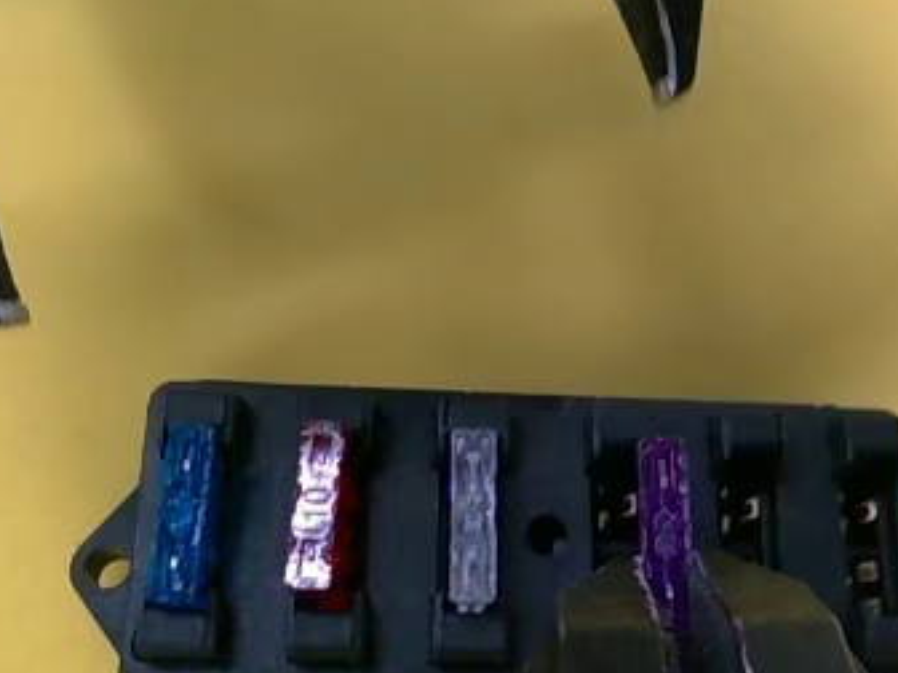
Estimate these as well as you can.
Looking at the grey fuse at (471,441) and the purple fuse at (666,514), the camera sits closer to the purple fuse.
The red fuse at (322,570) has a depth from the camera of 4.6 inches.
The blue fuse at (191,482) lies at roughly 4.7 inches from the camera.
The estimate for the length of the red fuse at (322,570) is 0.9 inches.
